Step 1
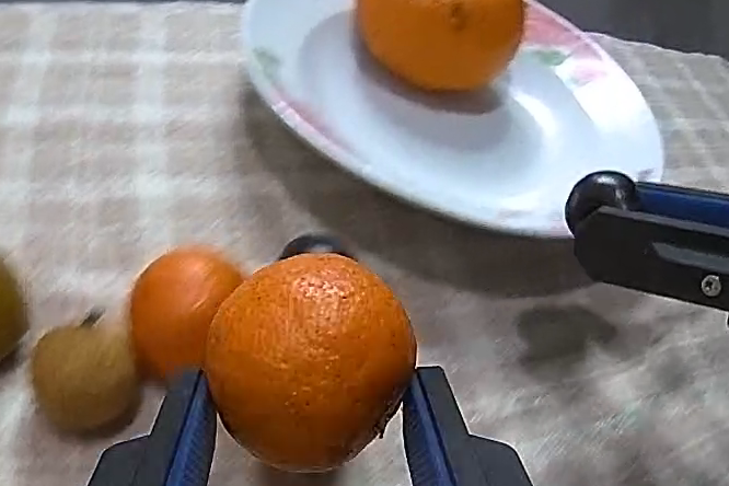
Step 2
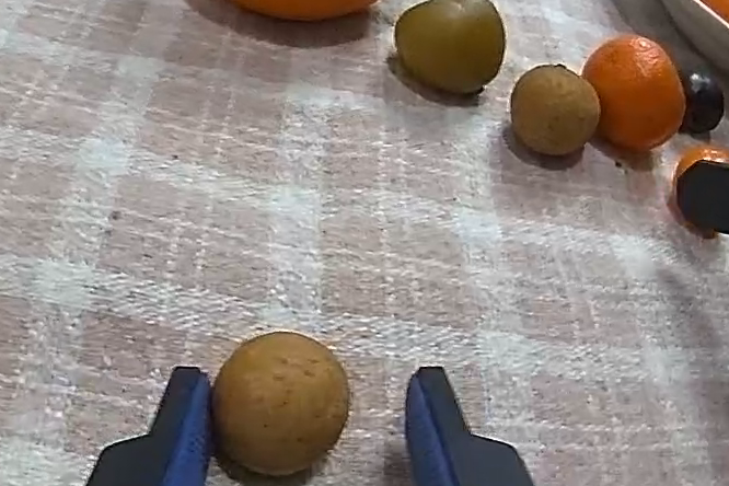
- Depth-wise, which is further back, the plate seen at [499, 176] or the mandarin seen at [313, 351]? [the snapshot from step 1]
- The plate
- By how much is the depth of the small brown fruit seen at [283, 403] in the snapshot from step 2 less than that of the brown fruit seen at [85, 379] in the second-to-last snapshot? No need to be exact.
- 42 mm
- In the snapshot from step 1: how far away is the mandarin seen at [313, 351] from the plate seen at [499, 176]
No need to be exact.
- 175 mm
